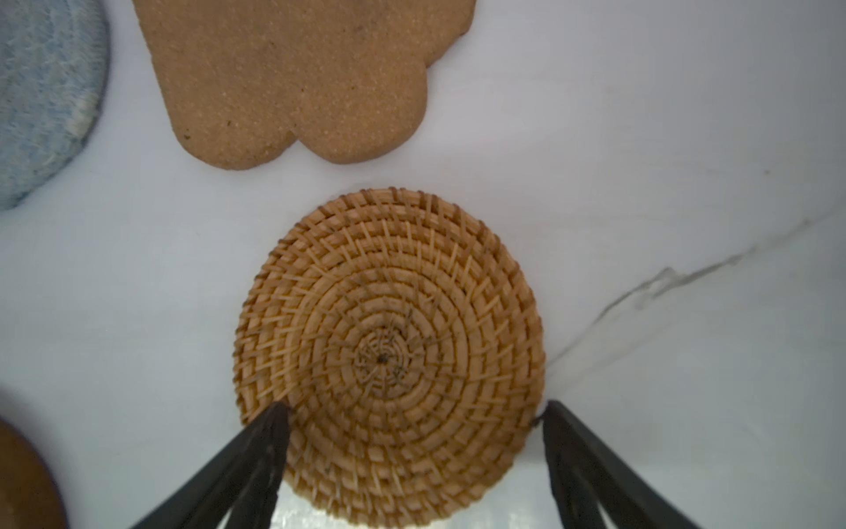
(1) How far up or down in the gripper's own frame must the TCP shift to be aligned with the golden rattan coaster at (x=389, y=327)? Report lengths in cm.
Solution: 2.3 cm up
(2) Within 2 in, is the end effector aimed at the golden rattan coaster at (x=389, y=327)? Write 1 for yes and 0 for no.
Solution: 1
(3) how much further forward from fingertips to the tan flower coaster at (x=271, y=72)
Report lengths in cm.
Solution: ~5.7 cm
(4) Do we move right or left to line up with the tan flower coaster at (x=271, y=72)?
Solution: Left
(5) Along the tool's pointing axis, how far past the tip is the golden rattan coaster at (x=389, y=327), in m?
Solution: ~0.016 m
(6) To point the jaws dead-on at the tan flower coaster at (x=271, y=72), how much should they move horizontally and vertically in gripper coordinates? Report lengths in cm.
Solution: 5.1 cm left, then 9.4 cm up
